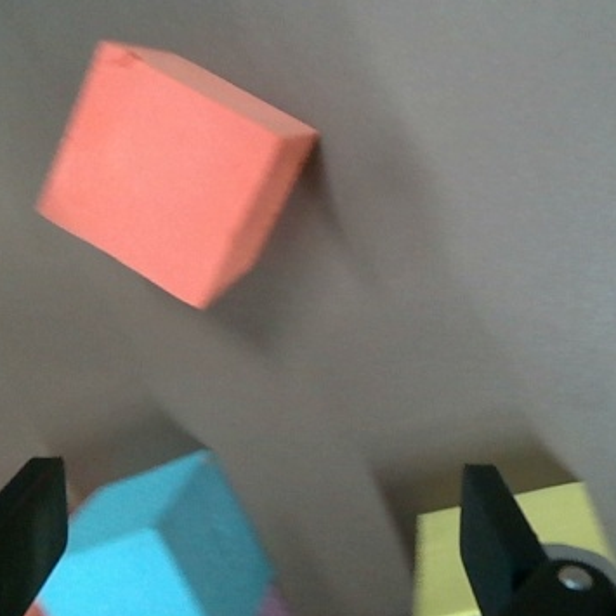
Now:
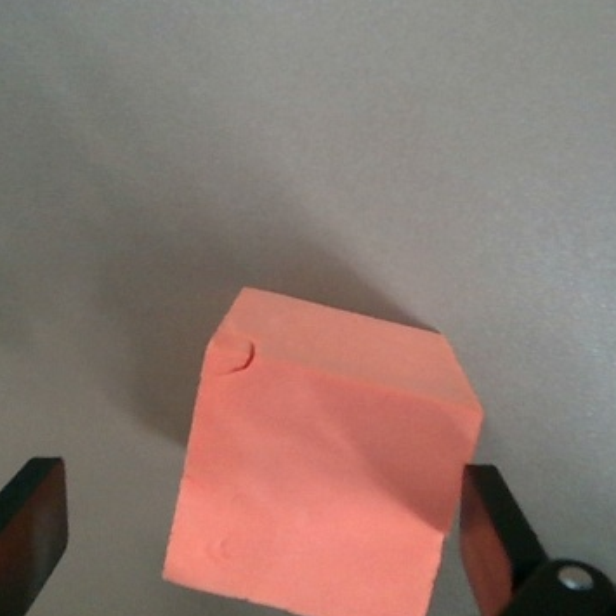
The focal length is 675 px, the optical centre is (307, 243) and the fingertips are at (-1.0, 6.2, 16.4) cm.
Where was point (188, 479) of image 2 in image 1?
[67, 138]
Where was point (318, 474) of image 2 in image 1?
[162, 149]
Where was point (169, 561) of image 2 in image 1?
[41, 199]
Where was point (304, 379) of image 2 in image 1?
[169, 86]
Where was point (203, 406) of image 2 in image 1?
[88, 86]
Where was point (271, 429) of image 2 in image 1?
[134, 114]
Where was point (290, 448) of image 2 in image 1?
[147, 129]
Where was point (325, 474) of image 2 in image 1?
[167, 150]
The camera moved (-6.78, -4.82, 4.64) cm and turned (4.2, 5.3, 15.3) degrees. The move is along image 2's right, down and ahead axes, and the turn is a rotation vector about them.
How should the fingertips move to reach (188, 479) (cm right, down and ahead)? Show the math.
In image 1: (67, 138)
Lens distortion: small
With the camera's turn undone = (67, 138) rotated by (-4.2, -5.3, -15.3) degrees = (-17, 262)
Parallax in y = 262 - 479 = -217 px
Pixels from centre = 262 - 243 = 19 px
Depth = (focal length · move down - pixels from centre · move ahead) / parallax = (675 · (-4.82) - 19 · 4.64) / (-217) = (-3253.5 - 88.16) / (-217) = -3341.66 / (-217) = 15.4 cm
Right of the camera = (x - centre x) · depth / focal length = (188 - 307) · 15.4 / 675 = -2.7 cm
Down from the camera = (y - centre y) · depth / focal length = (479 - 243) · 15.4 / 675 = 5.4 cm
From the fingertips = (right, down, depth) - fingertips = (-2.7, 5.4, 15.4) - (-1.0, 6.2, 16.4) = (-1.7, -0.8, -1.0) cm
If I closed now, would that point be between the fingertips? yes
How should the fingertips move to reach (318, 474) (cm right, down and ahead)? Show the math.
In image 1: (162, 149)
Lens distortion: small
With the camera's turn undone = (162, 149) rotated by (-4.2, -5.3, -15.3) degrees = (83, 247)
Parallax in x = 83 - 318 = -235 px
Pixels from centre = 83 - 307 = -224 px
Depth = (focal length · move right - pixels from centre · move ahead) / parallax = (675 · (-6.78) - (-224) · 4.64) / (-235) = (-4576.5 - (-1039.36)) / (-235) = -3537.14 / (-235) = 15.1 cm
Right of the camera = (x - centre x) · depth / focal length = (318 - 307) · 15.1 / 675 = 0.2 cm
Down from the camera = (y - centre y) · depth / focal length = (474 - 243) · 15.1 / 675 = 5.2 cm
From the fingertips = (right, down, depth) - fingertips = (0.2, 5.2, 15.1) - (-1.0, 6.2, 16.4) = (1.2, -1.0, -1.3) cm
If I closed now, would that point be between the fingertips? maybe
